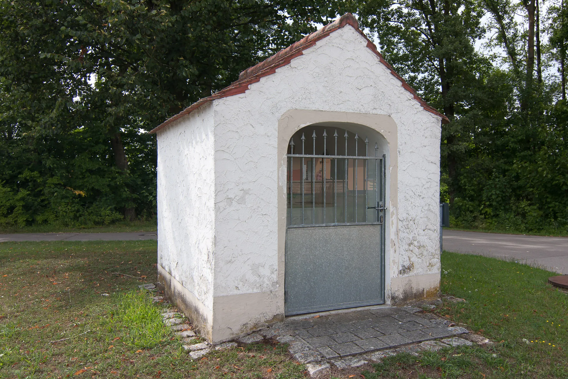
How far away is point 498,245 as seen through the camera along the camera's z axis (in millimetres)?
12359

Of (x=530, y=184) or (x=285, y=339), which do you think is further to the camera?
(x=530, y=184)

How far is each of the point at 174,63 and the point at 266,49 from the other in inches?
130

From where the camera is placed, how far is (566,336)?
15.3 ft

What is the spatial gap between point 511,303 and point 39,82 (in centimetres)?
1156

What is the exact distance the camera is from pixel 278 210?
188 inches

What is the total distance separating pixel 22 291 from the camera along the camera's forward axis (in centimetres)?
673

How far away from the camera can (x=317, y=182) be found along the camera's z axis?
5343mm

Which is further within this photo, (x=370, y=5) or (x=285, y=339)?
(x=370, y=5)

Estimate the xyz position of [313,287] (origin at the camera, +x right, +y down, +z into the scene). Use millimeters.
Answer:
(353, 1181, 5161)

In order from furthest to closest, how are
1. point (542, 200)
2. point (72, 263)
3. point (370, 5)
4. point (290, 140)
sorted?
point (370, 5) → point (542, 200) → point (72, 263) → point (290, 140)

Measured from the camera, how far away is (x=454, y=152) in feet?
59.3

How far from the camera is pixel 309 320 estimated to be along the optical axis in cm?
493

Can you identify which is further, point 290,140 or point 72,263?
point 72,263

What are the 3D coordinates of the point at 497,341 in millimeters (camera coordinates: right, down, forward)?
(2220, 1585, 4456)

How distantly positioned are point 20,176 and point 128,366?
15342mm

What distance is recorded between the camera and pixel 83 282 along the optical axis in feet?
24.3

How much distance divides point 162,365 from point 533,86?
726 inches

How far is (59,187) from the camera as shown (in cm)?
1653

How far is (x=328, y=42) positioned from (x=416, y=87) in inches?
601

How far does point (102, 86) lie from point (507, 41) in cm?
1801

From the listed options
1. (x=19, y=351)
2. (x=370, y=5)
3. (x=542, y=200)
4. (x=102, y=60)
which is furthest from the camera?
(x=370, y=5)

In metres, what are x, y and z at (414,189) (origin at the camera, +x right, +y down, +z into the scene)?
(1.71, 0.01, 5.61)
